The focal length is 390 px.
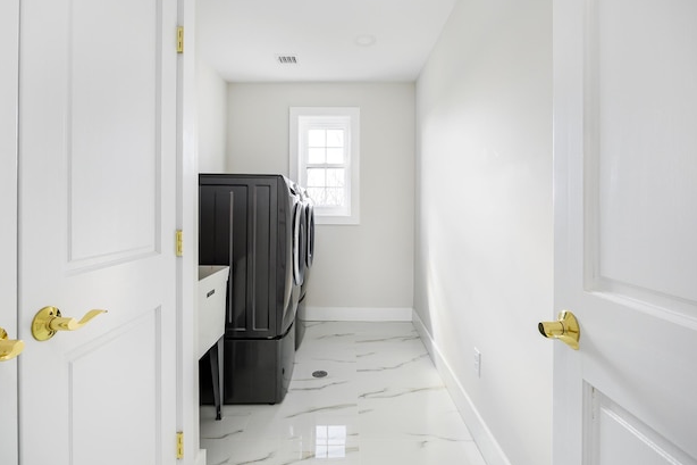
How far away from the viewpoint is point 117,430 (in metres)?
1.02

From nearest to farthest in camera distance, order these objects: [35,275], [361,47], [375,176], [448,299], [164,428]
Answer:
[35,275] → [164,428] → [448,299] → [361,47] → [375,176]

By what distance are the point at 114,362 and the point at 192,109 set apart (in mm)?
885

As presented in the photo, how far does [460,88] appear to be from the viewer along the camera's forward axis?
7.64 feet

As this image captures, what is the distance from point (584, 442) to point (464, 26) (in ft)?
7.23

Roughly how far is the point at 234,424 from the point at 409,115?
315 cm

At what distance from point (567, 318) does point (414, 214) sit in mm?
3233

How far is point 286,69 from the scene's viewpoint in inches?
142

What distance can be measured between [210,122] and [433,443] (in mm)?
3070

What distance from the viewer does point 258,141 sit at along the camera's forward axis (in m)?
4.02

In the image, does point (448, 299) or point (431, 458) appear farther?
point (448, 299)

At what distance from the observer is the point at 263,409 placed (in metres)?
2.23

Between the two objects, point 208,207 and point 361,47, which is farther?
point 361,47

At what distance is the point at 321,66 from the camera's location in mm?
3514

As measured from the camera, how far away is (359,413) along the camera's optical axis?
7.18 ft

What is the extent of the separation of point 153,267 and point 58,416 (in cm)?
48

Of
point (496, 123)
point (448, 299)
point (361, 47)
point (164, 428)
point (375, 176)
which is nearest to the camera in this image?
point (164, 428)

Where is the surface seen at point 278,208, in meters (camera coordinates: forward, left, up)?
(2.22, 0.40, 0.14)

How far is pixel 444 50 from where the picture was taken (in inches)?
108

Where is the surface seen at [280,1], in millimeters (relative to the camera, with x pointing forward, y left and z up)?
(2455, 426, 1455)

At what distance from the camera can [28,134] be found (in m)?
0.72

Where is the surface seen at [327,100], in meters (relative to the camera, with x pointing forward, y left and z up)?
(3.98, 0.21, 1.35)

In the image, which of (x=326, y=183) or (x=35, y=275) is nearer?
(x=35, y=275)
